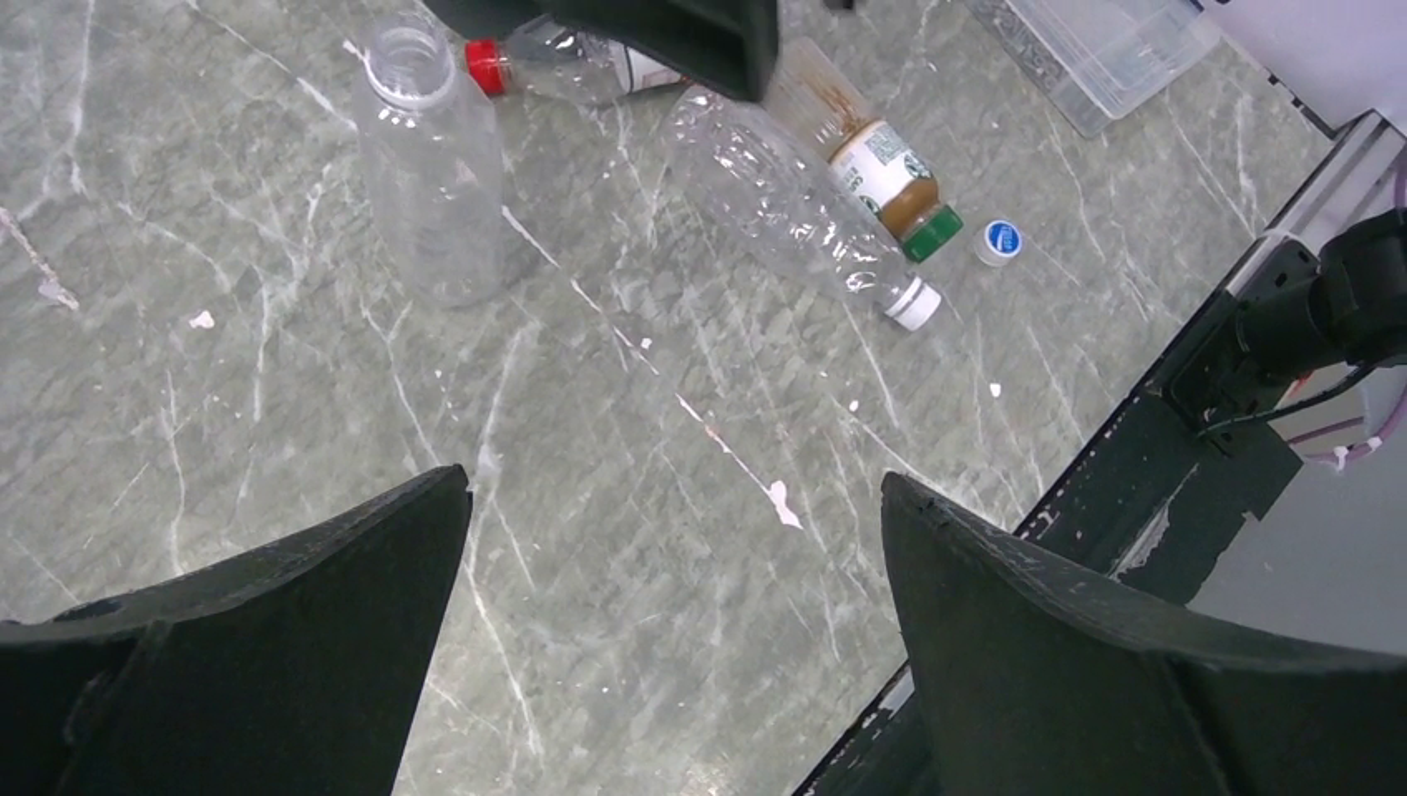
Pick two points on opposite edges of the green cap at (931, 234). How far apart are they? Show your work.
Physical size ≈ 4.1 cm
Edge pixels: (907, 256), (956, 214)
Apparent size = √((956 - 907)² + (256 - 214)²) = 65 px
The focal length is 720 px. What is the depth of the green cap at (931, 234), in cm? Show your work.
Distance from the camera = focal length × physical size / apparent size = 720 × 4.1 / 65 = 45.4 cm
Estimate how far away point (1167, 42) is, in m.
0.57
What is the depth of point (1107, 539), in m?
0.48
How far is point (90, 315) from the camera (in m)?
0.40
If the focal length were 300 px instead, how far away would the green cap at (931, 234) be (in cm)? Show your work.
Distance from the camera = focal length × physical size / apparent size = 300 × 4.1 / 65 = 18.9 cm
